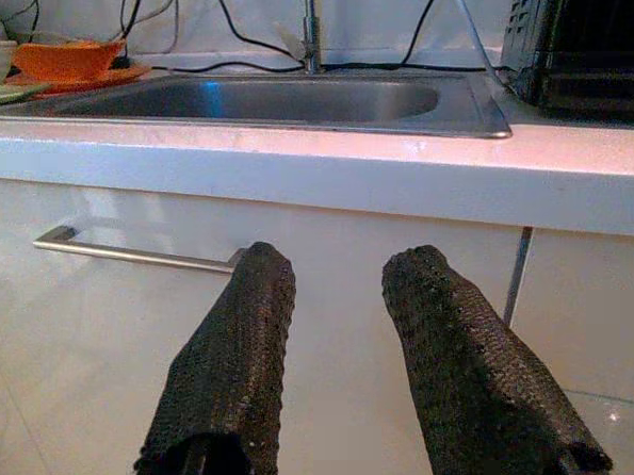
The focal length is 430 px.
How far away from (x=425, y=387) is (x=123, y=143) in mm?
303

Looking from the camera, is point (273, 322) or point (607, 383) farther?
point (607, 383)

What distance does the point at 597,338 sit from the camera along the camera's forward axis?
0.281 metres

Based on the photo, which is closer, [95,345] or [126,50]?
[95,345]

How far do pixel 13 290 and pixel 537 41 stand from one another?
55.7 cm

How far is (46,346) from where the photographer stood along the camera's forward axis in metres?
0.488

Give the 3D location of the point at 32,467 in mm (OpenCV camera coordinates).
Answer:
(-450, 363, 676)

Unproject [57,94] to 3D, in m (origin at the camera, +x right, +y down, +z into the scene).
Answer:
(-0.376, -0.207, 0.610)

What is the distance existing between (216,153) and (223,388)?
0.247 meters

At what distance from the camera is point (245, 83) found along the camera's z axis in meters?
0.698

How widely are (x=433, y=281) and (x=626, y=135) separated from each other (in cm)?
29.2

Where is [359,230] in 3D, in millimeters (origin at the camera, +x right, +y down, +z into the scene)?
(28, -5, 293)

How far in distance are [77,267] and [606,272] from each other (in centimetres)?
42.7

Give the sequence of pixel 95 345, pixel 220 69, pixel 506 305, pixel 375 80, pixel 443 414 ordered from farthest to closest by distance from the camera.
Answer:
pixel 220 69, pixel 375 80, pixel 95 345, pixel 506 305, pixel 443 414

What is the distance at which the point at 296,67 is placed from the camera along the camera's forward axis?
0.750 meters

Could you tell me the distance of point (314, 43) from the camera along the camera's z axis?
694 mm

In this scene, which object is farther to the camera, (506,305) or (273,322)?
(506,305)

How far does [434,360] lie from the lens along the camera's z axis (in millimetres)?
78

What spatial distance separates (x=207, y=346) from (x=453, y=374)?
0.040 m

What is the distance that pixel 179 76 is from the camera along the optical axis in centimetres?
76.2

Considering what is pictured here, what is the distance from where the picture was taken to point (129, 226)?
0.357m

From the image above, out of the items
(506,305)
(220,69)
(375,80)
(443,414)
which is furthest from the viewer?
(220,69)

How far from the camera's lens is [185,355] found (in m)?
0.069
